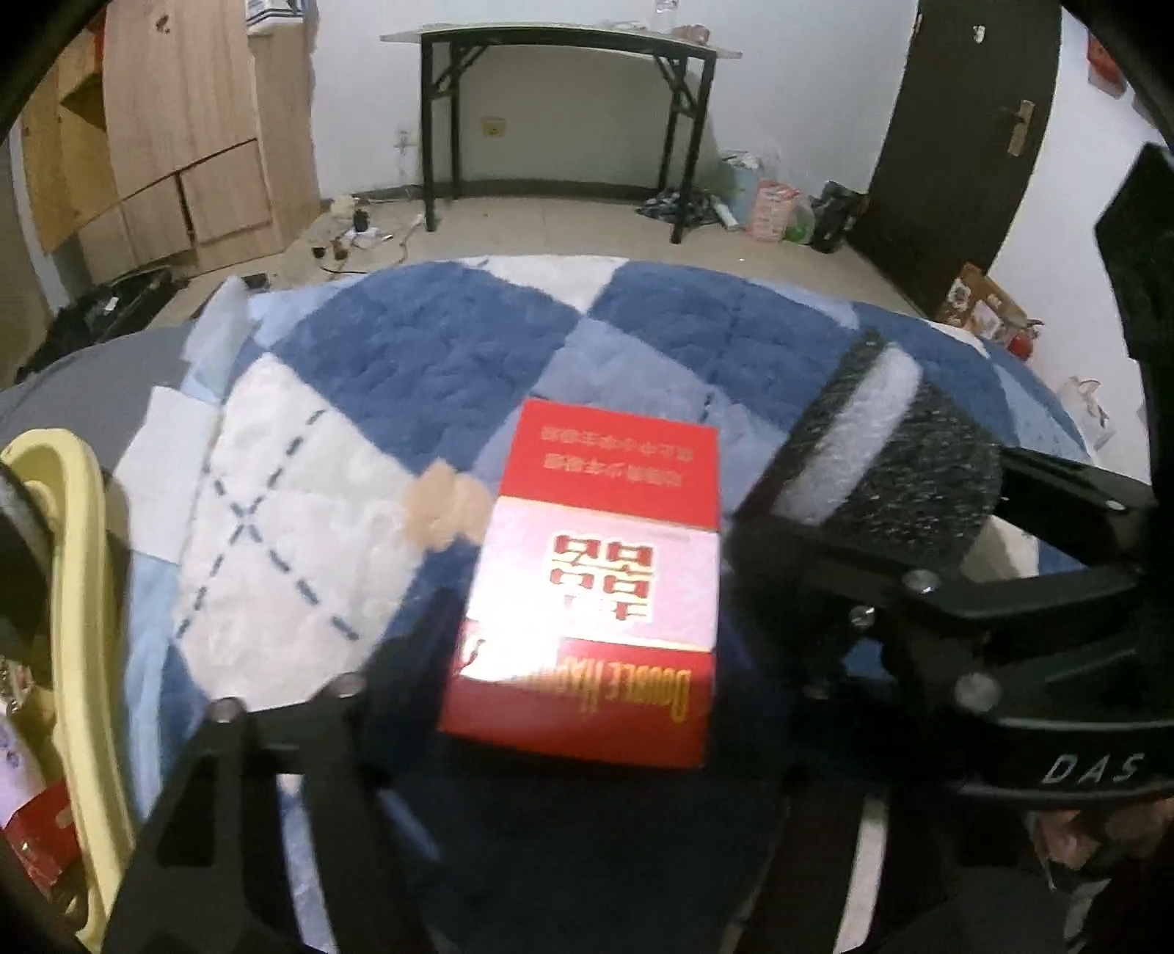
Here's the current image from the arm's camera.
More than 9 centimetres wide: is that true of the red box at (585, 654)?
No.

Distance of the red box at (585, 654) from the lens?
Approx. 8.9 centimetres.

